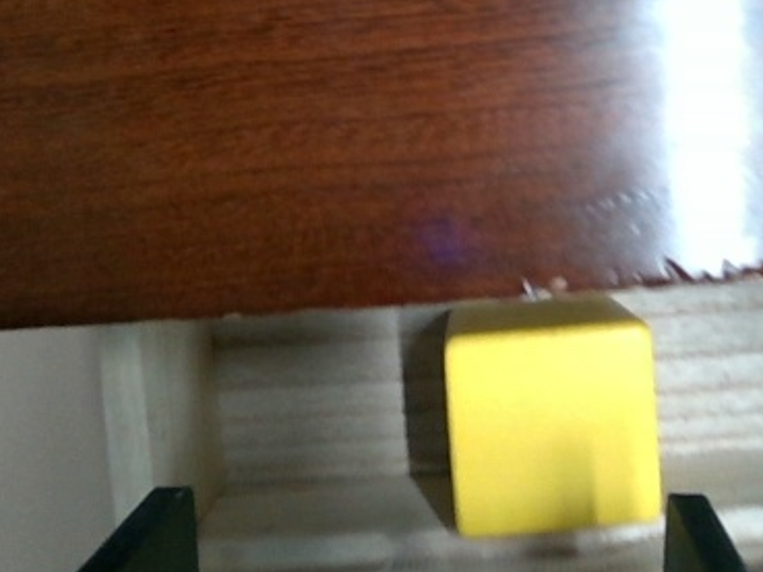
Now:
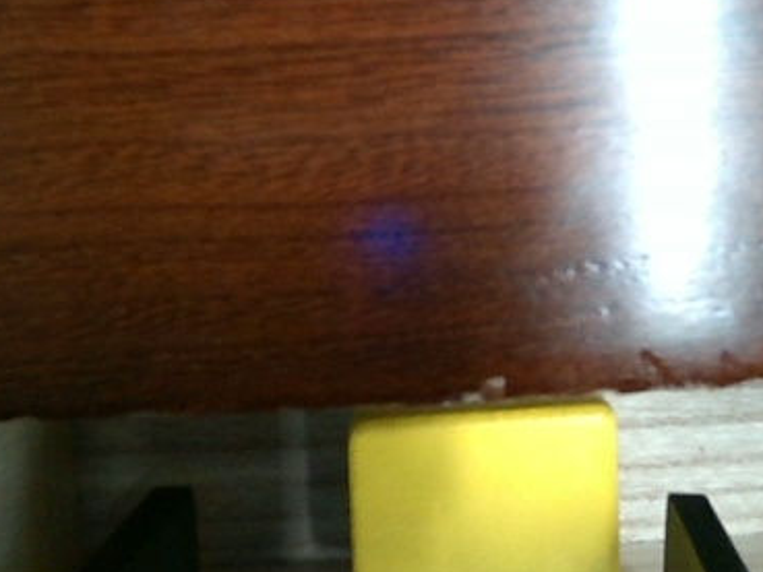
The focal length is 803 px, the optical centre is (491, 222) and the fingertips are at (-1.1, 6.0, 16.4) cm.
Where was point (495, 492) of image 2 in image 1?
[558, 392]
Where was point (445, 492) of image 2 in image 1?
[519, 392]
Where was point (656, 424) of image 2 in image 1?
[687, 356]
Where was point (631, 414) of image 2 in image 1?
[667, 347]
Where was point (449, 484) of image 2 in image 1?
[522, 386]
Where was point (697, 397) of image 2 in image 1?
[720, 330]
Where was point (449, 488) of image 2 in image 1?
[522, 389]
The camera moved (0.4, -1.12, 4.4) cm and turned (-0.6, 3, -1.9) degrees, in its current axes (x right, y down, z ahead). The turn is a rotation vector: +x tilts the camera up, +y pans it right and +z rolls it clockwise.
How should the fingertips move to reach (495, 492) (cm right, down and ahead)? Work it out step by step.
Match in image 1: (558, 392)
Lens distortion: small
With the camera's turn undone = (558, 392) rotated by (0.6, -3, 1.9) degrees = (510, 384)
Shift in y = 384 - 492 = -108 px
Pixels from centre = 384 - 222 = 162 px
Depth = (focal length * move down - pixels from centre * move ahead) / shift = (803 * (-1.12) - 162 * 4.4) / (-108) = (-899.36 - 712.8) / (-108) = -1612.16 / (-108) = 14.9 cm
Right of the camera = (x - centre x) * depth / focal length = (495 - 491) * 14.9 / 803 = 0.1 cm
Down from the camera = (y - centre y) * depth / focal length = (492 - 222) * 14.9 / 803 = 5.0 cm
Offset = (right, down, depth) - fingertips = (0.1, 5.0, 14.9) - (-1.1, 6.0, 16.4) = (1.2, -1.0, -1.5) cm
Between the fingers? maybe
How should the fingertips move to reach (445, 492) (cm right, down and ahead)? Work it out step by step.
Match in image 1: (519, 392)
Lens distortion: small
With the camera's turn undone = (519, 392) rotated by (0.6, -3, 1.9) degrees = (471, 383)
Shift in y = 383 - 492 = -109 px
Pixels from centre = 383 - 222 = 161 px
Depth = (focal length * move down - pixels from centre * move ahead) / shift = (803 * (-1.12) - 161 * 4.4) / (-109) = (-899.36 - 708.4) / (-109) = -1607.76 / (-109) = 14.8 cm
Right of the camera = (x - centre x) * depth / focal length = (445 - 491) * 14.8 / 803 = -0.8 cm
Down from the camera = (y - centre y) * depth / focal length = (492 - 222) * 14.8 / 803 = 5.0 cm
Offset = (right, down, depth) - fingertips = (-0.8, 5.0, 14.8) - (-1.1, 6.0, 16.4) = (0.3, -1.0, -1.6) cm
Between the fingers? maybe
